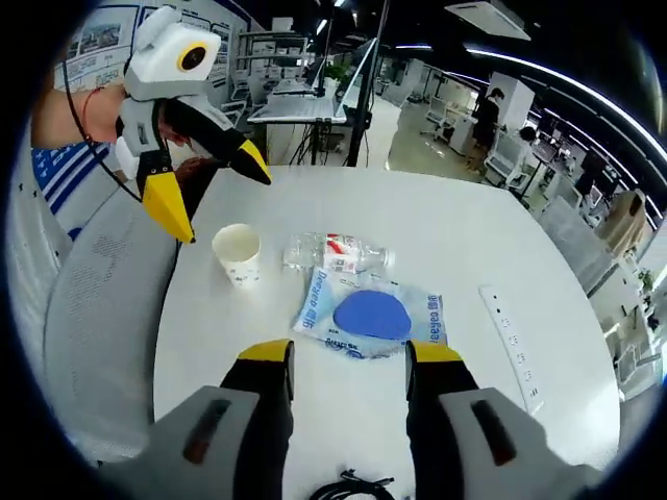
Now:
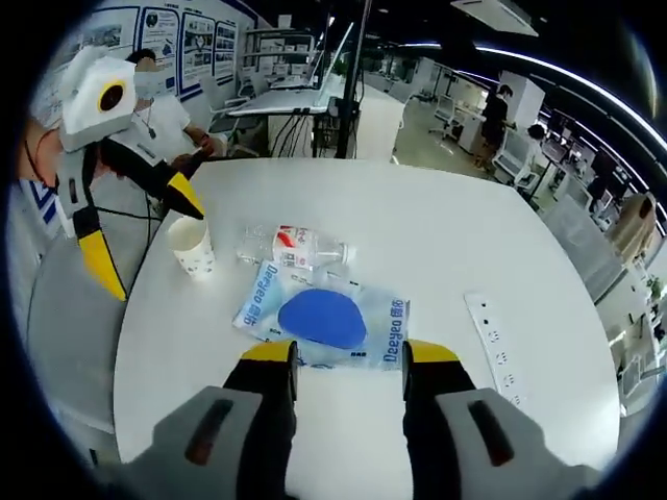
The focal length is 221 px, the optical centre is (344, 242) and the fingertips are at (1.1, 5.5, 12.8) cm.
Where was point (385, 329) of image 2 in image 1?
[425, 320]
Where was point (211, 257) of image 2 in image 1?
[259, 266]
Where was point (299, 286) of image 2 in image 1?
[348, 289]
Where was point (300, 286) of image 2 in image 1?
[349, 289]
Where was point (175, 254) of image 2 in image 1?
[223, 265]
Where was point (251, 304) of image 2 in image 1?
[308, 308]
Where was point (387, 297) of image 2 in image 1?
[423, 293]
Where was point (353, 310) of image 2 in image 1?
[398, 306]
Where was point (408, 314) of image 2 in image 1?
[442, 307]
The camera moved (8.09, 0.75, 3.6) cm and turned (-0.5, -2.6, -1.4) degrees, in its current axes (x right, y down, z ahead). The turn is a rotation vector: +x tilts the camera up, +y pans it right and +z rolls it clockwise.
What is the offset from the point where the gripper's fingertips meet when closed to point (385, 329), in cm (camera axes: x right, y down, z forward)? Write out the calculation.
In image 1: (425, 320)
Lens distortion: too large to triangulate
Depth ≈ 25.7 cm
Right of the camera ≈ 5.0 cm
Down from the camera ≈ 10.8 cm
From the fingertips = (right, down, depth) − fingertips = (5.0, 10.8, 25.7) − (1.1, 5.5, 12.8) = (3.9, 5.3, 12.9) cm
Would the fingertips close on that exact spot? no
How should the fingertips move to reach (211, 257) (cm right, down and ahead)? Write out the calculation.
In image 1: (259, 266)
Lens distortion: too large to triangulate
Depth ≈ 27.0 cm
Right of the camera ≈ -19.0 cm
Down from the camera ≈ 2.1 cm
From the fingertips = (right, down, depth) − fingertips = (-19.0, 2.1, 27.0) − (1.1, 5.5, 12.8) = (-20.1, -3.4, 14.2) cm
Would the fingertips close on that exact spot? no
